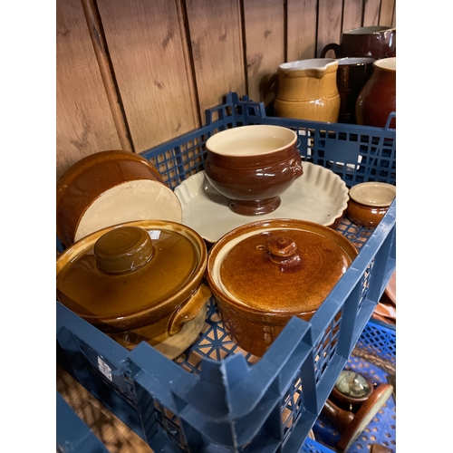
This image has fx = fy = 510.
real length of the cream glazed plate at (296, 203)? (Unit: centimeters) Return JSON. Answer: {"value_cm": 27.7}
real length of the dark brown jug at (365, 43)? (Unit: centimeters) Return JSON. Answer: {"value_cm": 15.3}
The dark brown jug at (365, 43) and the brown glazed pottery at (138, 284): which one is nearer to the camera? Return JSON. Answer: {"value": "brown glazed pottery"}
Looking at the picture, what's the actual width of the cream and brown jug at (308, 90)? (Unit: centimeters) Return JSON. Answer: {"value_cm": 11.5}
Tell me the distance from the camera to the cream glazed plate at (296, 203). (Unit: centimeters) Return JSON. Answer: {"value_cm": 84.0}
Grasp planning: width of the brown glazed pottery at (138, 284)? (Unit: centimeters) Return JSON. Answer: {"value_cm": 18.3}
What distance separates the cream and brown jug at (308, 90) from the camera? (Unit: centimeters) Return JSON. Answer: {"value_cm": 90.0}
